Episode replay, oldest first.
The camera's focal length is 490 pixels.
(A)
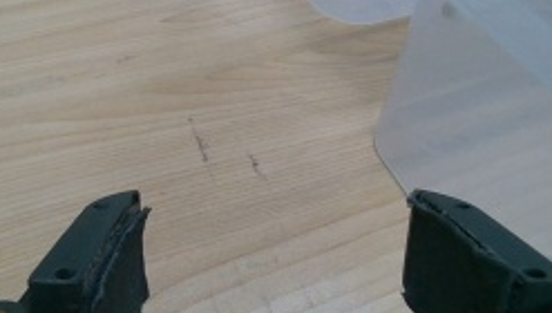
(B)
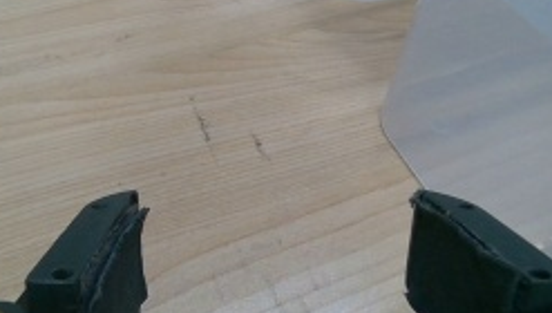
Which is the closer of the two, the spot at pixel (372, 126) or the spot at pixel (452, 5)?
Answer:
the spot at pixel (452, 5)
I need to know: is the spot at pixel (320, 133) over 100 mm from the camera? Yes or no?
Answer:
yes
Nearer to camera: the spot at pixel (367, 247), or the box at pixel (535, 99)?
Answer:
the box at pixel (535, 99)
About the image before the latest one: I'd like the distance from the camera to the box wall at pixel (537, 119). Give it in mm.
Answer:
about 155 mm
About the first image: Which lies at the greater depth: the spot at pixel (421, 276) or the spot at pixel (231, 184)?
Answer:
the spot at pixel (231, 184)
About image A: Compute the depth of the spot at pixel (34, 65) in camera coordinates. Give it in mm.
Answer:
about 255 mm
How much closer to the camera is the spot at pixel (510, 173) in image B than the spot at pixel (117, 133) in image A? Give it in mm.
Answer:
57 mm
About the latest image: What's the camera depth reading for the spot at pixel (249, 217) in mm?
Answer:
about 197 mm
